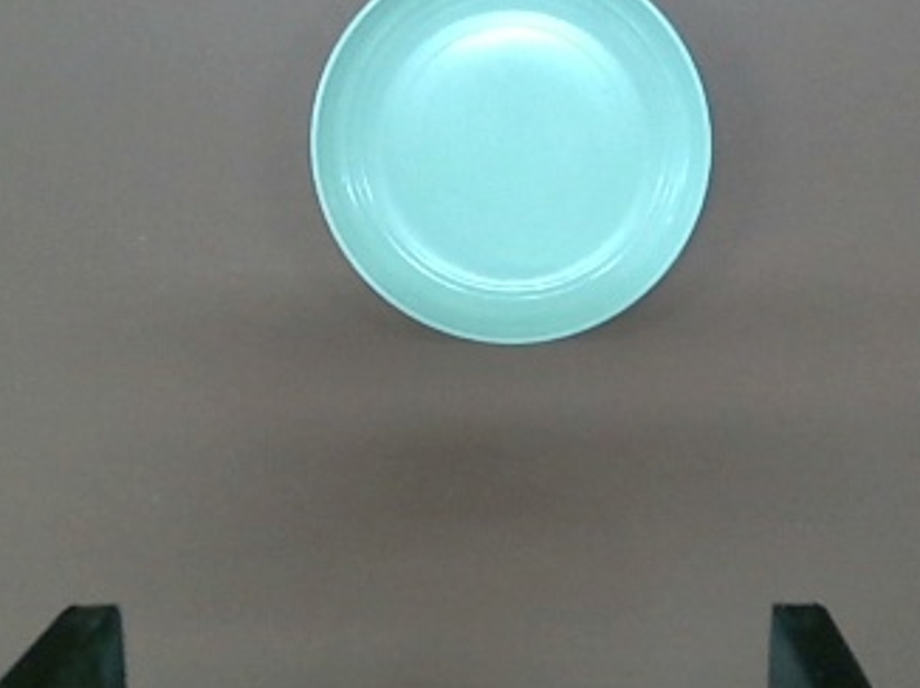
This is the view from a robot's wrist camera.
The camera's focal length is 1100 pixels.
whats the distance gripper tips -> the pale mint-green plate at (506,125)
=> roughly 40.4 centimetres
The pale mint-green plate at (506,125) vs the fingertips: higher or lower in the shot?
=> higher
